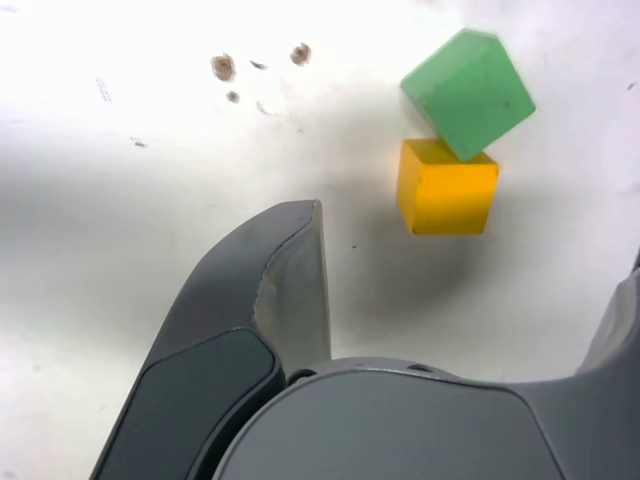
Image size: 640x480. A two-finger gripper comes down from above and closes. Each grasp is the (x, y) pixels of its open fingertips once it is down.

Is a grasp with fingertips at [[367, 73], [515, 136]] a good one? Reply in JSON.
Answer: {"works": true}

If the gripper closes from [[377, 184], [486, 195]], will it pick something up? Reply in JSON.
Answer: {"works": true}

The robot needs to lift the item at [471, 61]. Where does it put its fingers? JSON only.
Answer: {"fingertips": [[362, 158], [515, 146]]}

